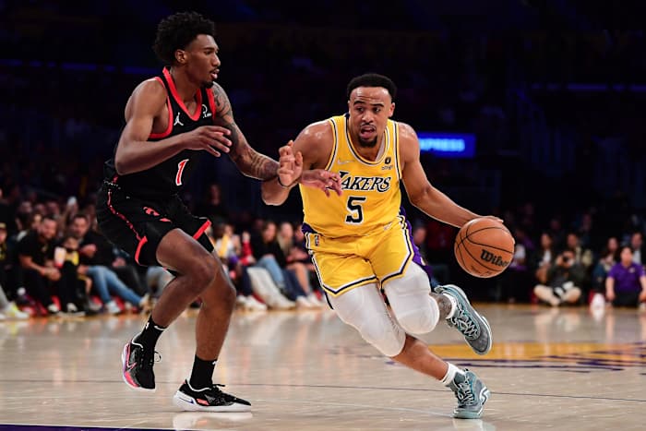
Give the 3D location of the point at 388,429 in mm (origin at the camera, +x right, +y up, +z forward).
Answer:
(329, -1067, 5188)

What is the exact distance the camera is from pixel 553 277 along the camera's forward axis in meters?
17.3

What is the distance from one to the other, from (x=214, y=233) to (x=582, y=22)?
45.8 feet

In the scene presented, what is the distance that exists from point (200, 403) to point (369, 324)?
3.49 feet

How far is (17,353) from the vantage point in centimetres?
891

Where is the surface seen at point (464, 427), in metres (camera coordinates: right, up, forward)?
(0.71, -1.07, 5.25)

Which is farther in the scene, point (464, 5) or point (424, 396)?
point (464, 5)

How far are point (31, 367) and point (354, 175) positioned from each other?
3416 mm

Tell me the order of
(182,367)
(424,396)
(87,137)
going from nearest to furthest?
(424,396) < (182,367) < (87,137)

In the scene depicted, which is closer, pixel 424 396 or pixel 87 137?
pixel 424 396

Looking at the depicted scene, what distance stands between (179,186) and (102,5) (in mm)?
19327

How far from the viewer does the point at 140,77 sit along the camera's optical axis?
21.6 m

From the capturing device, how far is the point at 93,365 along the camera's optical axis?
8.20 meters

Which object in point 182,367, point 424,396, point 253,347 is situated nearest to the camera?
point 424,396

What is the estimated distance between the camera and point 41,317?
1319 centimetres

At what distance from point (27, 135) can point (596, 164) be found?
10890mm

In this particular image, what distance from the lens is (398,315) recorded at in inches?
228

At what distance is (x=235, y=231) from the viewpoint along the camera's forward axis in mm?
17312

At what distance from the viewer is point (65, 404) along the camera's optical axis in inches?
234

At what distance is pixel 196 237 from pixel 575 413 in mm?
2295

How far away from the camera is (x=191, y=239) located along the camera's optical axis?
5.59m

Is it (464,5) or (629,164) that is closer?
(629,164)

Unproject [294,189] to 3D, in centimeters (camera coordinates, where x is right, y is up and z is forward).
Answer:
(-52, 48, 1933)
